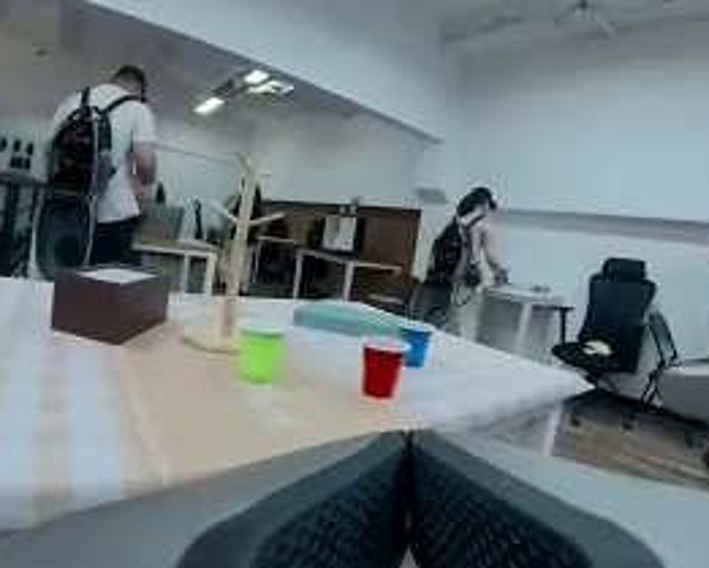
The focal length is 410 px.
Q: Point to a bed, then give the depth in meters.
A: I don't see any bed in this image.
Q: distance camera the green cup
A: 0.59 metres or so.
